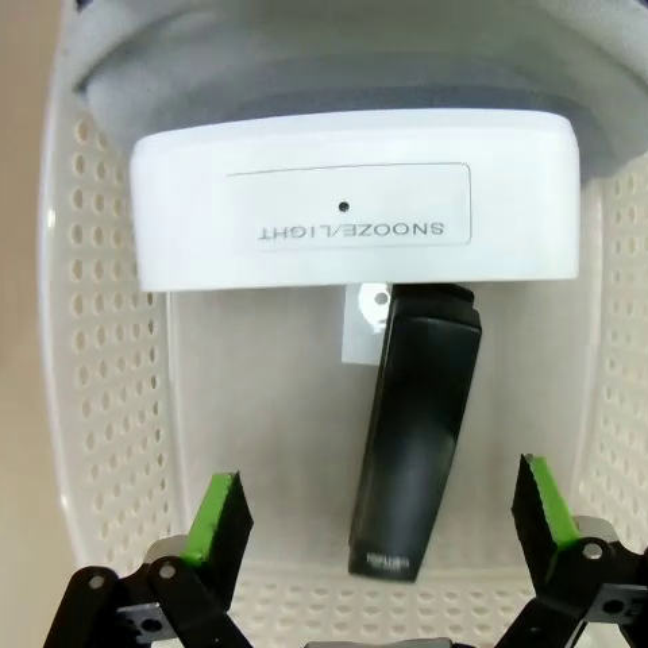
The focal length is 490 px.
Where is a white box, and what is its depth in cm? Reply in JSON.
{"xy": [355, 201], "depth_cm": 12.4}
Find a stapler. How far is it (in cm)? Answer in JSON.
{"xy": [415, 431], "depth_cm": 16.3}
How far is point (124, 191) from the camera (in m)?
0.165
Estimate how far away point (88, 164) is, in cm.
14.2
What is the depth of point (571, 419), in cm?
19.7
